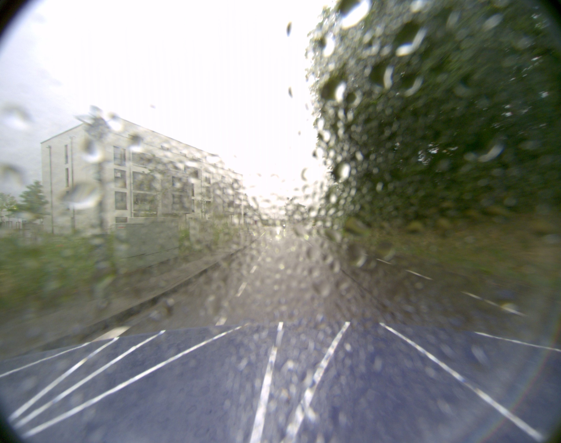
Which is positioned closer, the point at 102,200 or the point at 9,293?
the point at 9,293

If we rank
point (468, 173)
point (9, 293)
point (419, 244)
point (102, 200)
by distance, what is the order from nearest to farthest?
point (9, 293)
point (468, 173)
point (419, 244)
point (102, 200)

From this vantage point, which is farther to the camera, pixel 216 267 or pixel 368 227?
pixel 368 227

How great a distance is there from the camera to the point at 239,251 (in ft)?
36.5

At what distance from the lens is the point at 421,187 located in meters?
9.59

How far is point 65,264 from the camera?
4801 mm

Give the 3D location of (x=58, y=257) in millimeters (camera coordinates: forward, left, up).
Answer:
(4846, 5482, -837)

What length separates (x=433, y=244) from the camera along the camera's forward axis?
342 inches

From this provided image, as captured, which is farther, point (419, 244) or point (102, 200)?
point (102, 200)

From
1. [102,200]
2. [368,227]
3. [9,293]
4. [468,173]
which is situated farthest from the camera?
[102,200]

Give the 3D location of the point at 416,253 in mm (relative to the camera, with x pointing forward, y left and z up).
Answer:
(8526, -5834, -1282)

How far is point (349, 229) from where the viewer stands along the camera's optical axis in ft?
69.2

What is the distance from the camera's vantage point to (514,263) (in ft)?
17.7

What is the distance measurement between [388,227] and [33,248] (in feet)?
55.7

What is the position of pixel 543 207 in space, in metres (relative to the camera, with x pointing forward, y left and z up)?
(6.33, -8.42, 0.52)

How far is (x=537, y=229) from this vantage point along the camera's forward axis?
5943 millimetres

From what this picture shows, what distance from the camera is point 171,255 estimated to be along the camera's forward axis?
7651 mm

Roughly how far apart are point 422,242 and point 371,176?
8169 millimetres

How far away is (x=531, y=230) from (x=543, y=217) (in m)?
0.71

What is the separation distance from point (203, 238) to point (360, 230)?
1365 cm

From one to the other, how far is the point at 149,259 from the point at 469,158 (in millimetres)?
12616

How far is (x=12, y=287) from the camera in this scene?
355 cm

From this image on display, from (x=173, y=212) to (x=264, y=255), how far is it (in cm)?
2612
